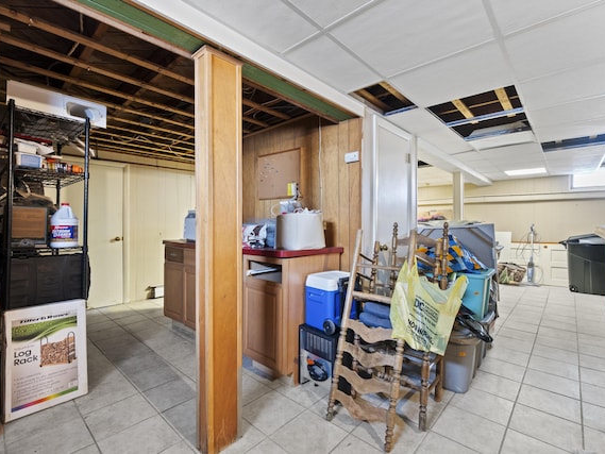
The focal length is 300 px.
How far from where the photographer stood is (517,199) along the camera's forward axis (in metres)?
7.03

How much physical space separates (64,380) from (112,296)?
2899mm

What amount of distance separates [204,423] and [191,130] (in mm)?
3196

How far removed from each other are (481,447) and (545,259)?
6.27 metres

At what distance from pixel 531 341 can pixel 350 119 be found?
3.02 meters

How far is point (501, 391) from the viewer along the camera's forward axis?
2.23 metres

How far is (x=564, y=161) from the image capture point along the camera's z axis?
5114mm

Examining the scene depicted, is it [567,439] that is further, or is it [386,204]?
[386,204]

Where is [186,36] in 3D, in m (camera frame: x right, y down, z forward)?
(-0.62, -1.02, 1.64)

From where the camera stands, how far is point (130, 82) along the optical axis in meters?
2.42

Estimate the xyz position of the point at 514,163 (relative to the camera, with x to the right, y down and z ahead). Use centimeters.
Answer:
(378, -114, 529)

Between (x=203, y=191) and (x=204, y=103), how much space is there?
47 centimetres

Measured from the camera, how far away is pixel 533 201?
693cm

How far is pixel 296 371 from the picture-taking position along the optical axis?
236cm

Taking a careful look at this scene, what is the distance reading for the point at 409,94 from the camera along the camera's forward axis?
102 inches

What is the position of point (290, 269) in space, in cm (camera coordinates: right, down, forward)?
(-9, 32, 228)

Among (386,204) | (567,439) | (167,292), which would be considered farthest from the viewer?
(167,292)

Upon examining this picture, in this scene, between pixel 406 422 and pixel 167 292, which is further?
pixel 167 292

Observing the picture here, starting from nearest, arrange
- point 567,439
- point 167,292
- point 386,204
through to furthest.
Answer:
1. point 567,439
2. point 386,204
3. point 167,292

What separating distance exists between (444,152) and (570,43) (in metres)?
2.72

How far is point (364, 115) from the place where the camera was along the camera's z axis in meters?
2.83

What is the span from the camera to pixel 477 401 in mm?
2112
